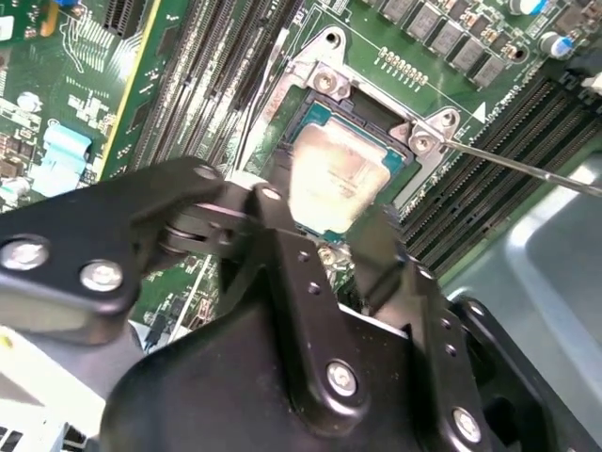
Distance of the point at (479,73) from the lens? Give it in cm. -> 13.4 cm.
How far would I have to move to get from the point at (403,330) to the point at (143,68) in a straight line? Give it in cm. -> 11.0 cm.
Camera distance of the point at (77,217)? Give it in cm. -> 7.0 cm.
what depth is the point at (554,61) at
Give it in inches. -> 5.3 in.
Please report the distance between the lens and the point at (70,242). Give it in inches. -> 2.5 in.
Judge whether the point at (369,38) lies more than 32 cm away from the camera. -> No.
